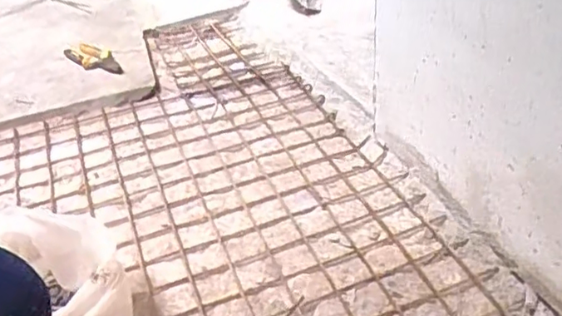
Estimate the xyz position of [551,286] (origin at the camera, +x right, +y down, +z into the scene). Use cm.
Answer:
(30.1, 14.3, 66.1)

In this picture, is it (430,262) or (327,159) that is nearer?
(430,262)

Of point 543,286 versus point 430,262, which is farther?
point 430,262

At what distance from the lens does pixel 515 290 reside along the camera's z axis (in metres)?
0.713

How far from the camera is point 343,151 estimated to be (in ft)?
3.322

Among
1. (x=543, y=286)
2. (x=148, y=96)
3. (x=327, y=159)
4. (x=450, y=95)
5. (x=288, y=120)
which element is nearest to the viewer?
(x=543, y=286)

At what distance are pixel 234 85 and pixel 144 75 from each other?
20.0cm

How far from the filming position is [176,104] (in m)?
1.208

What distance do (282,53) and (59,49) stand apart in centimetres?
53.3

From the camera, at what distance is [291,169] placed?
39.07 inches

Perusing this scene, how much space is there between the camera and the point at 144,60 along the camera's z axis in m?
1.349

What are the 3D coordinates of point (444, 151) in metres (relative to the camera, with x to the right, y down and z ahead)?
(0.222, -0.008, 0.808)

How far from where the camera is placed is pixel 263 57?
1.365 meters

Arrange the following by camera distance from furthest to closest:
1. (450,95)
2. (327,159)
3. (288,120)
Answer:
(288,120), (327,159), (450,95)

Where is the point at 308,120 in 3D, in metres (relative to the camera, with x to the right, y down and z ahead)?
(0.053, -0.072, 1.129)

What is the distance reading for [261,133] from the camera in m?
1.099

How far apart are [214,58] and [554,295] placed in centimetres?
95.5

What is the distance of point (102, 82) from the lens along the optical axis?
4.185 feet

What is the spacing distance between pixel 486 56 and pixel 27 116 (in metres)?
0.906

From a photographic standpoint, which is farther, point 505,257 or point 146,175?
point 146,175

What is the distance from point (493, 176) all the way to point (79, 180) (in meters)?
0.691

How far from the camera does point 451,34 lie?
0.728 meters

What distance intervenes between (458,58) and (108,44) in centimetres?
94.6
